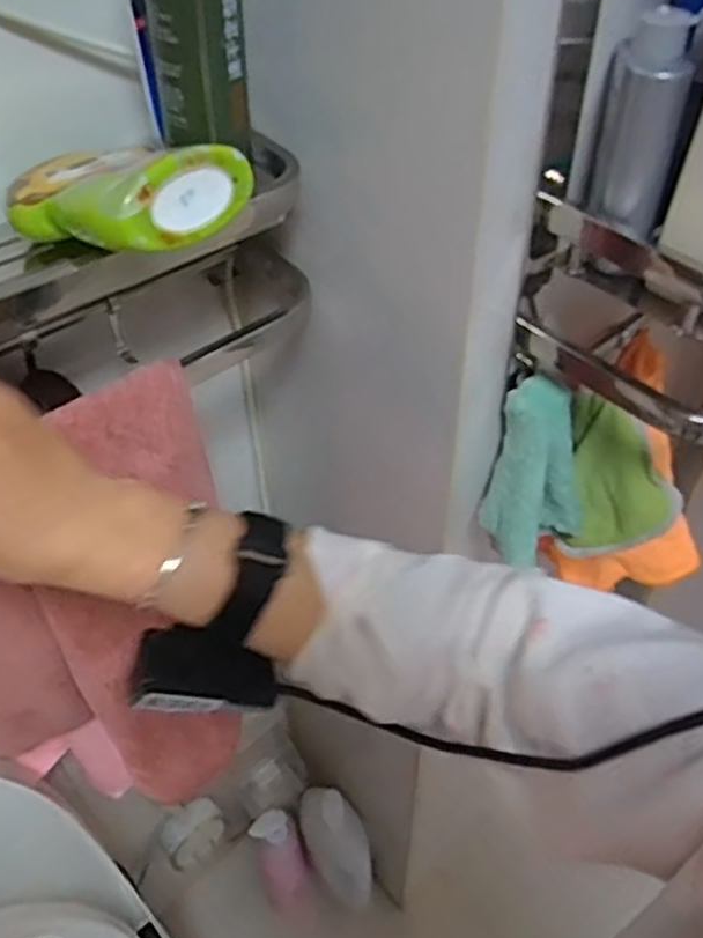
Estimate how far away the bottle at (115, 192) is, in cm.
43.4
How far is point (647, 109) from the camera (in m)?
0.41
